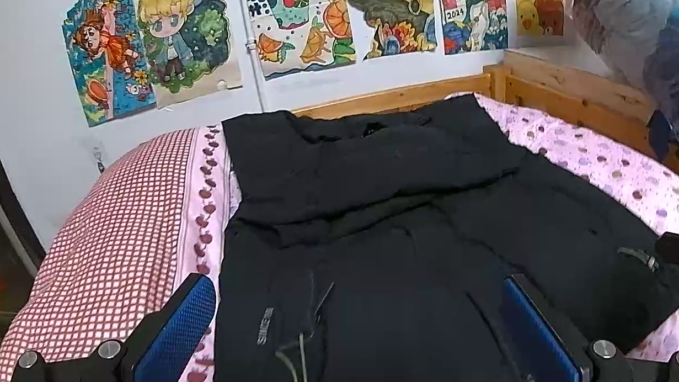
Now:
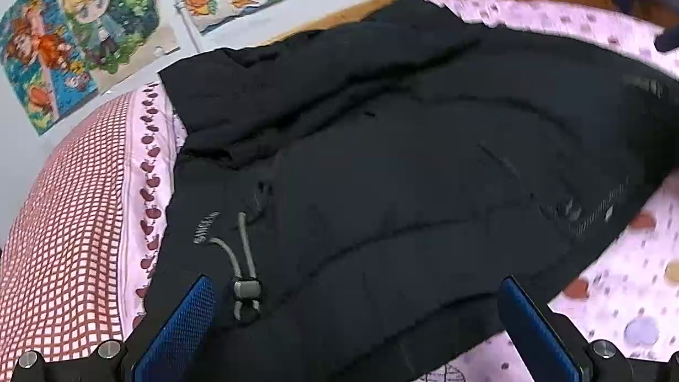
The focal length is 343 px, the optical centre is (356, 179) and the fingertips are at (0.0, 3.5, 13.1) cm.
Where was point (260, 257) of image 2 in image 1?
[311, 375]
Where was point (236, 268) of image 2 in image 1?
[295, 380]
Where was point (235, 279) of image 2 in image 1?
out of view
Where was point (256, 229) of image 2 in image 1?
[310, 351]
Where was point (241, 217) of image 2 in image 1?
[301, 338]
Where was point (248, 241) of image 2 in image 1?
[305, 361]
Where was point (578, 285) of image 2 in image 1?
out of view
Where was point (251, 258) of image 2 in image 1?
[305, 374]
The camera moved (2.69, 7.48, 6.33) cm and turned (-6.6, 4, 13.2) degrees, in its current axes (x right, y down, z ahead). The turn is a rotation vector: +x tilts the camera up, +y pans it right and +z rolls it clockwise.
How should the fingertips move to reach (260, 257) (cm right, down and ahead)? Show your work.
Same point in image 1: (311, 375)
Lens distortion: too large to triangulate
Depth ≈ 14.4 cm
Right of the camera ≈ -4.2 cm
Down from the camera ≈ 3.4 cm
Offset = (right, down, depth) - fingertips = (-4.2, 3.4, 14.4) - (0.0, 3.5, 13.1) = (-4.2, -0.1, 1.3) cm
Would closing now pinch that exact spot? maybe
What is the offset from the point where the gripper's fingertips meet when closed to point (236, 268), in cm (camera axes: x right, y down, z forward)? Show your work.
Same point in image 1: (295, 380)
Lens distortion: too large to triangulate
Depth ≈ 13.9 cm
Right of the camera ≈ -5.2 cm
Down from the camera ≈ 3.8 cm
Offset = (right, down, depth) - fingertips = (-5.2, 3.8, 13.9) - (0.0, 3.5, 13.1) = (-5.2, 0.3, 0.8) cm
Would closing now pinch that exact spot? no
